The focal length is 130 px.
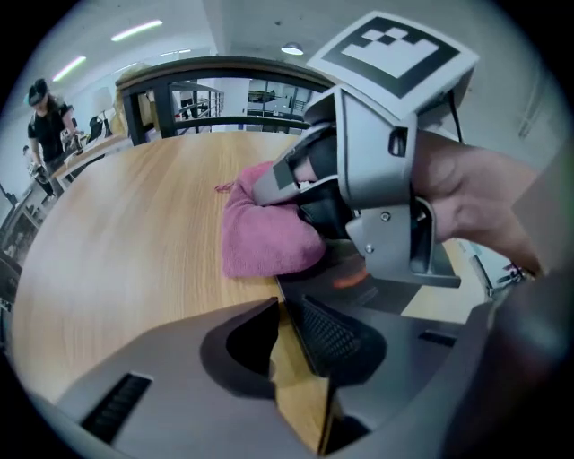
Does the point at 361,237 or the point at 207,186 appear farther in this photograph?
the point at 207,186

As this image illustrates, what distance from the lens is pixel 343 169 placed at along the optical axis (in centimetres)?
7.1

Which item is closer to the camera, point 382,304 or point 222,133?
point 382,304

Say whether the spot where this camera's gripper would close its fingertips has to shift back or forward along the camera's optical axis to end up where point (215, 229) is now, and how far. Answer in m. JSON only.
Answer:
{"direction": "forward", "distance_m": 0.029}

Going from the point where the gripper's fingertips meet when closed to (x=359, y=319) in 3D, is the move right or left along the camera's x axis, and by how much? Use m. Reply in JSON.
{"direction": "right", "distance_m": 0.024}

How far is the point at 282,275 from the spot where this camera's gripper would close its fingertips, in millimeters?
20

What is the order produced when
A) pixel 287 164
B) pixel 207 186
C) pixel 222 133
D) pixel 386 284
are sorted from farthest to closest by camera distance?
pixel 222 133 → pixel 207 186 → pixel 386 284 → pixel 287 164

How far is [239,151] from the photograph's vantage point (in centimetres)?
27.8

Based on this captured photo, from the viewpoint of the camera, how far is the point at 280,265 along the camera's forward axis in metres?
0.107

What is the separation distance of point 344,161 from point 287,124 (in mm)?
648

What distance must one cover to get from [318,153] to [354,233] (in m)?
0.071

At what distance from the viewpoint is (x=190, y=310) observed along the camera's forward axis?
0.281ft

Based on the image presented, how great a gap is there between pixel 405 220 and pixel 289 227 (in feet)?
0.288

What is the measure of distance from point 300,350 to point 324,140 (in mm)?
168

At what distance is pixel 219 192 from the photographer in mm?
178

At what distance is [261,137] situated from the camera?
367 millimetres

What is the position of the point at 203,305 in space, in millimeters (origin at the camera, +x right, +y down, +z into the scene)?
(-68, 61, 91)

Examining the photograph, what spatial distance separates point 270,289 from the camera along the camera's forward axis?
11.3cm

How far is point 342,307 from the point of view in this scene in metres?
0.064

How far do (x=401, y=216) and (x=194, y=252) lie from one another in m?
0.176

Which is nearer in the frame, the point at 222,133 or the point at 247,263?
the point at 247,263

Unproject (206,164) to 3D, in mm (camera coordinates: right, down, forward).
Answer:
(-153, -127, 220)

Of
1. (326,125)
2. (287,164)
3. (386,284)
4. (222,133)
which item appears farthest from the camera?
(222,133)

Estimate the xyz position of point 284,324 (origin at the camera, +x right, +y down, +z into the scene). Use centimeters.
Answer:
(-0.2, 7.4, 9.3)

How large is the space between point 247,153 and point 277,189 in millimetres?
220

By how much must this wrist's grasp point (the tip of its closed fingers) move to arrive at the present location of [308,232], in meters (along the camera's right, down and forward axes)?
(0.010, -0.052, 0.001)

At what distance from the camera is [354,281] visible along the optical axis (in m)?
0.130
